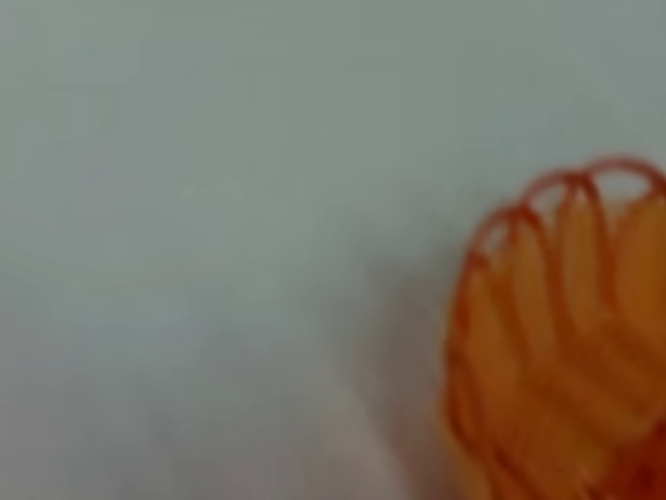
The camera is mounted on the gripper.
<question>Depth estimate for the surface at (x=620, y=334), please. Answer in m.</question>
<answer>about 0.395 metres</answer>
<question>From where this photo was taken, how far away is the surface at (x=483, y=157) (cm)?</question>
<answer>about 44.8 centimetres</answer>
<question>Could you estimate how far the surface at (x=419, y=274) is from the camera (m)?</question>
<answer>about 0.393 metres</answer>
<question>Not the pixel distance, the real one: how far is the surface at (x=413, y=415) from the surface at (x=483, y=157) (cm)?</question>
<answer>about 12.5 centimetres</answer>
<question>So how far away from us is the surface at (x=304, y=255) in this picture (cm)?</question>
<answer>about 37.8 centimetres</answer>
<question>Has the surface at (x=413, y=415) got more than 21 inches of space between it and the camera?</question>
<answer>no</answer>
